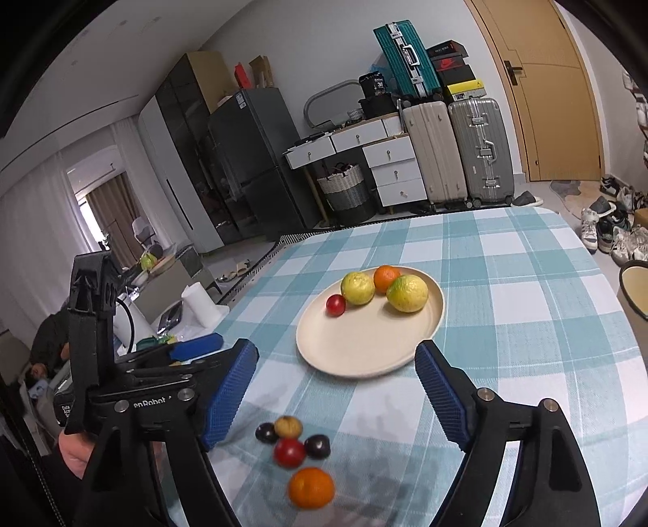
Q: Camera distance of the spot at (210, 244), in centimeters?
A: Close to 302.0 cm.
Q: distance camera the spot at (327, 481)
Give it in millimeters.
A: Looks like 153 mm.
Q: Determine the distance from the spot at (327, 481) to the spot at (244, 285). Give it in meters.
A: I'd say 1.741 m.
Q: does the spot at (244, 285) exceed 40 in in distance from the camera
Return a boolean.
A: true
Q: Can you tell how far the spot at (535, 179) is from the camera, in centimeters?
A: 150.9 cm or so.
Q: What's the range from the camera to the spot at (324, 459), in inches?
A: Close to 7.6 in.
